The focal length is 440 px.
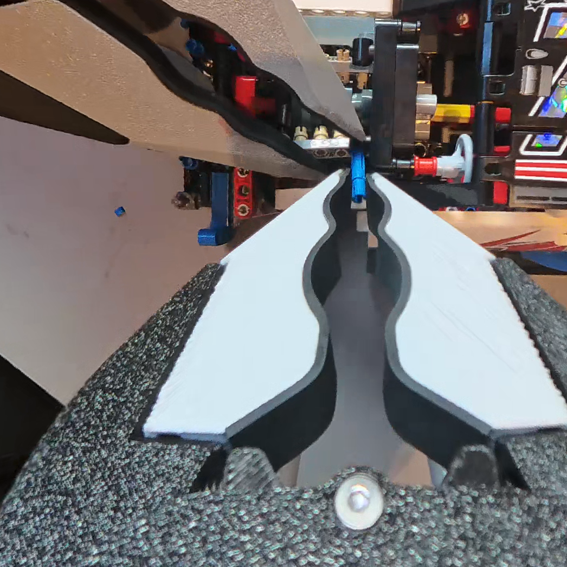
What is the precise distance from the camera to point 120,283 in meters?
0.234

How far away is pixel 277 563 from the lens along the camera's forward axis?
52 millimetres

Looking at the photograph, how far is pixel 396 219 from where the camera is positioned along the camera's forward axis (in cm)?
10.6

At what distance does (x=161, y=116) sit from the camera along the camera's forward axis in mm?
130

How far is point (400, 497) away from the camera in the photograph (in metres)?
0.055

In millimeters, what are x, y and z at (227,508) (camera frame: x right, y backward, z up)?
(-5, -57, -25)

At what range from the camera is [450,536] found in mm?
51

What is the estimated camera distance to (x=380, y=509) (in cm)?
5.5

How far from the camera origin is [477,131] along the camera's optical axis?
12.5cm

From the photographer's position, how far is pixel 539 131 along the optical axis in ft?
0.386
